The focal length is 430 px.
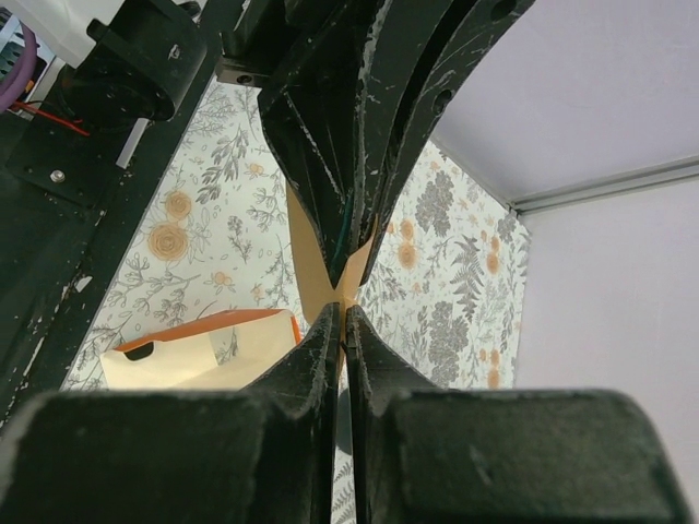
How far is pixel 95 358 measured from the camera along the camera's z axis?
1.251ft

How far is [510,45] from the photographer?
1.964 feet

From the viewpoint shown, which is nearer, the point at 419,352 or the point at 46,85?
the point at 46,85

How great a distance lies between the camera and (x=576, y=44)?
0.57 meters

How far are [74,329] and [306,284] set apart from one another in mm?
290

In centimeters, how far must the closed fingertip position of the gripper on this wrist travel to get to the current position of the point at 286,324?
21.5

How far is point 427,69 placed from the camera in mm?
137

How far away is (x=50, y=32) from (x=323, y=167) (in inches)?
9.62

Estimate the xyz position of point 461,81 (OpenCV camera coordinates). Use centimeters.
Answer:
(3.9, -6.3, 14.7)

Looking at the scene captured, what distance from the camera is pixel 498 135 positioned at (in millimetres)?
773

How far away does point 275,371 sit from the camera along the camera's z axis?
8.9cm

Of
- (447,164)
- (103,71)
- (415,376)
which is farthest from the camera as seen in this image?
(447,164)

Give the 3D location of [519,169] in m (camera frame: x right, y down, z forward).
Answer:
(0.341, -0.187, 0.847)

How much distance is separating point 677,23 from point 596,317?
0.46 metres

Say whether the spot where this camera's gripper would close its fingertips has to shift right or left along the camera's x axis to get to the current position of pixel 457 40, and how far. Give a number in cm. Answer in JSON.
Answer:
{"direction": "right", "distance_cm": 3.6}

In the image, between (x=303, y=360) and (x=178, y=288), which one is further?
(x=178, y=288)

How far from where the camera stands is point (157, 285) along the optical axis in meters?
0.42

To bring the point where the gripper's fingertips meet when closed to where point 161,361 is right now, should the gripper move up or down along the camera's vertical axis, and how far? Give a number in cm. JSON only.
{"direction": "down", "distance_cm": 7.6}

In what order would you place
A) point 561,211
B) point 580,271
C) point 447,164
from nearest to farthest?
point 447,164, point 580,271, point 561,211

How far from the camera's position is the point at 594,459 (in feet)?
0.10

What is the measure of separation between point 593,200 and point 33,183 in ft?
2.94

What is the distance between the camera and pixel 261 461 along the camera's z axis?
1.27 inches

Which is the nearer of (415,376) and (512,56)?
(415,376)

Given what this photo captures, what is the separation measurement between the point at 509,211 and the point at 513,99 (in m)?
0.28

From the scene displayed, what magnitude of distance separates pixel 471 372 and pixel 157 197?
0.56 m

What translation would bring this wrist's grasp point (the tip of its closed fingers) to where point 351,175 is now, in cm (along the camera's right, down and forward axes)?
(0.3, -5.0, 1.0)

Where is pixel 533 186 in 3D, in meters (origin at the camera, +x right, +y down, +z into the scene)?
(0.386, -0.161, 0.886)
